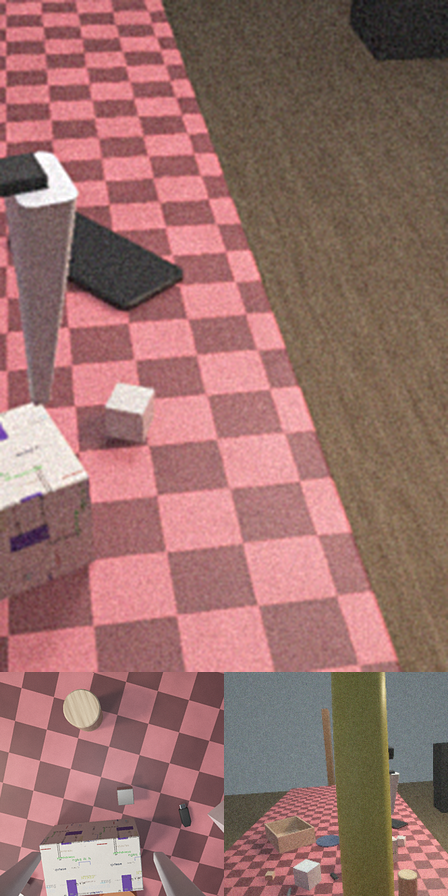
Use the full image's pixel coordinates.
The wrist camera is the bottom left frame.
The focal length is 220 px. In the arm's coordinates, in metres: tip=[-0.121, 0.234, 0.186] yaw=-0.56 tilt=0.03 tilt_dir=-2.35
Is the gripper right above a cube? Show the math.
Cube: pixel (125, 795)
Going straight down, the gripper lands at: (105, 803)
Gap right in the picture: about 0.028 m
Gap up in the picture: about 0.018 m
Picture right, in the arm's axes = (cos(yaw), sin(yaw)) = (cos(-0.56), sin(-0.56)) = (0.847, -0.531)
Picture up, in the arm's axes = (-sin(yaw), cos(yaw)) = (0.531, 0.847)
Move = gap right * picture right + gap up * picture up = 0.028 * (0.847, -0.531) + 0.018 * (0.531, 0.847) = (0.033, 0.000) m
New position = tip + move = (-0.121, 0.234) + (0.033, 0.000) = (-0.088, 0.234) m
Distance to move = sqrt(0.033^2 + 0.000^2) = 0.033 m
Lined up (within 0.02 m)? 0.033 >= 0.02, so no
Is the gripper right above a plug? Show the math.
Plug: pixel (185, 815)
Going straight down, the gripper lands at: (105, 803)
Gap right in the picture: about 0.111 m
Gap up in the picture: about -0.014 m
Picture right, in the arm's axes = (cos(yaw), sin(yaw)) = (cos(-0.56), sin(-0.56)) = (0.847, -0.531)
Picture up, in the arm's axes = (-sin(yaw), cos(yaw)) = (0.531, 0.847)
Move = gap right * picture right + gap up * picture up = 0.111 * (0.847, -0.531) + (-0.014) * (0.531, 0.847) = (0.087, -0.071) m
New position = tip + move = (-0.121, 0.234) + (0.087, -0.071) = (-0.034, 0.163) m
Distance to move = sqrt(0.087^2 + (-0.071)^2) = 0.112 m
Lined up (within 0.02 m)? 0.112 >= 0.02, so no
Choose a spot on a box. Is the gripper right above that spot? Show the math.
Box: pixel (92, 858)
Going straight down, the gripper lands at: (105, 803)
Gap right in the picture: about -0.012 m
Gap up in the picture: about -0.047 m
Picture right, in the arm's axes = (cos(yaw), sin(yaw)) = (cos(-0.56), sin(-0.56)) = (0.847, -0.531)
Picture up, in the arm's axes = (-sin(yaw), cos(yaw)) = (0.531, 0.847)
Move = gap right * picture right + gap up * picture up = -0.012 * (0.847, -0.531) + (-0.047) * (0.531, 0.847) = (-0.035, -0.033) m
New position = tip + move = (-0.121, 0.234) + (-0.035, -0.033) = (-0.156, 0.201) m
Distance to move = sqrt((-0.035)^2 + (-0.033)^2) = 0.048 m
Lined up (within 0.02 m)? 0.048 >= 0.02, so no
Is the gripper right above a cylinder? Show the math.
Cylinder: pixel (83, 710)
Going straight down, the gripper lands at: (105, 803)
Gap right in the picture: about -0.021 m
Gap up in the picture: about 0.118 m
Picture right, in the arm's axes = (cos(yaw), sin(yaw)) = (cos(-0.56), sin(-0.56)) = (0.847, -0.531)
Picture up, in the arm's axes = (-sin(yaw), cos(yaw)) = (0.531, 0.847)
Move = gap right * picture right + gap up * picture up = -0.021 * (0.847, -0.531) + 0.118 * (0.531, 0.847) = (0.045, 0.111) m
New position = tip + move = (-0.121, 0.234) + (0.045, 0.111) = (-0.076, 0.345) m
Distance to move = sqrt(0.045^2 + 0.111^2) = 0.120 m
Lined up (within 0.02 m)? 0.120 >= 0.02, so no
